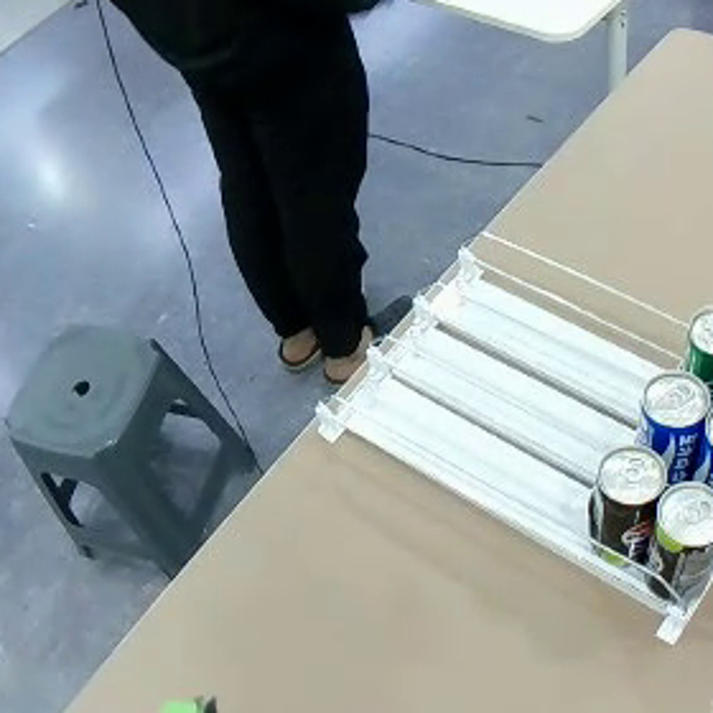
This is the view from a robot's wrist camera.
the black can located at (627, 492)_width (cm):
4.9
